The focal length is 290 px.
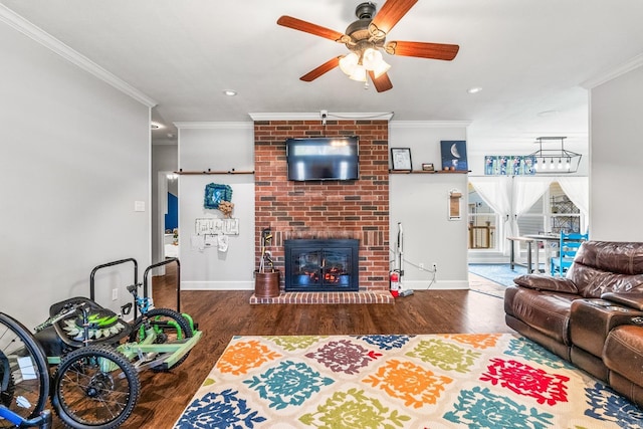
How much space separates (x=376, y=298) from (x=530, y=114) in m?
3.35

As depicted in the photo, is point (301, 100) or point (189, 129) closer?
point (301, 100)

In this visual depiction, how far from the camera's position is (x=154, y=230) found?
5.25 m

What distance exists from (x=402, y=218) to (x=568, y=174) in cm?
485

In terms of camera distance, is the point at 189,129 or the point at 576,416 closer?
the point at 576,416

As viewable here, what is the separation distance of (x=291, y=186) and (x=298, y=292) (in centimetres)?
147

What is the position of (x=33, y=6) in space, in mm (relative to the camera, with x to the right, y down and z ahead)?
(-1890, -1365, 1898)

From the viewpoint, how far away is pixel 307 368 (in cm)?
213

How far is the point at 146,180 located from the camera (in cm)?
342

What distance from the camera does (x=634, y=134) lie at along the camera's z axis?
106 inches

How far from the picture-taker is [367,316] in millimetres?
3217

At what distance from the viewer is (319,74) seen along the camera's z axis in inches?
87.3

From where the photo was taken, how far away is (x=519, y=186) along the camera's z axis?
6.42m

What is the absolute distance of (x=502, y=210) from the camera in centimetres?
647

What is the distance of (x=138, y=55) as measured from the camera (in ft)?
8.18

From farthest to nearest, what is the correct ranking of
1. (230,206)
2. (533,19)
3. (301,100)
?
(230,206) > (301,100) > (533,19)

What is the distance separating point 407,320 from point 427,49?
2.53m

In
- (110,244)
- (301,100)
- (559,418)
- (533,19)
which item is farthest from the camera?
(301,100)

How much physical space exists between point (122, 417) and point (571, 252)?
6.24 meters

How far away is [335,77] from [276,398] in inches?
109

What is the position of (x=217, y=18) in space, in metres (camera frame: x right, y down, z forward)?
(-0.73, -1.37, 2.02)

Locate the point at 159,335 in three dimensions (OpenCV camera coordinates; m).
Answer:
(-1.24, 0.92, 2.21)

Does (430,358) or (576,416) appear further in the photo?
(430,358)
